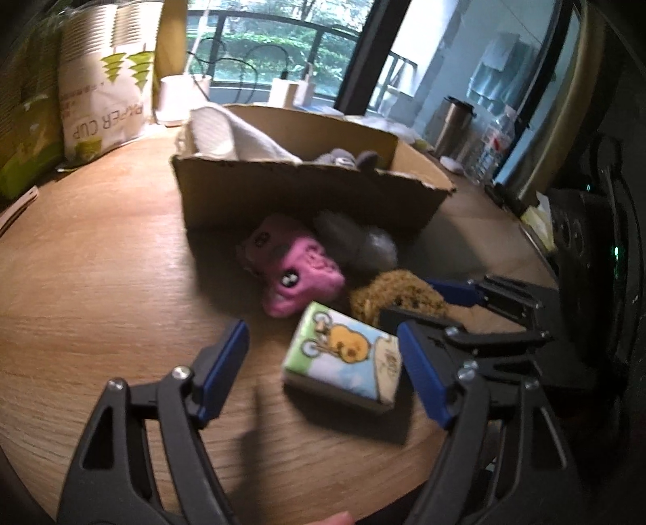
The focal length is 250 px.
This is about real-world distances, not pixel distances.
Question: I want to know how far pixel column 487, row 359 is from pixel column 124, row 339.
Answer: Roughly 0.195 m

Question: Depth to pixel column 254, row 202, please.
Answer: Roughly 0.172 m

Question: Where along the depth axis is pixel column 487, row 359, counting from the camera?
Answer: Roughly 0.090 m

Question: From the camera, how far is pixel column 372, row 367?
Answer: Roughly 0.122 m

